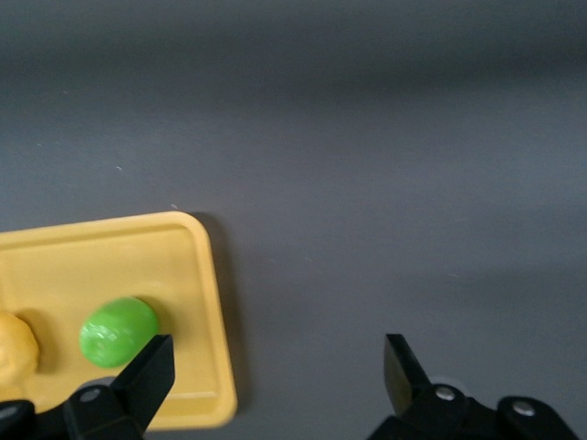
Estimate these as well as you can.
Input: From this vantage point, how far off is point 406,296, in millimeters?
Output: Point 406,296 sits about 416 millimeters away.
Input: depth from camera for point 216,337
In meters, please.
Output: It's 0.42 meters away.
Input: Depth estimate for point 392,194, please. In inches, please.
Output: Maybe 16 inches.
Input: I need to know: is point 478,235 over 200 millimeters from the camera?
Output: yep
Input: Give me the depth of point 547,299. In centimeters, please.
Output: I'd estimate 40 centimeters.
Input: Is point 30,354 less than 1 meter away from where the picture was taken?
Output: yep
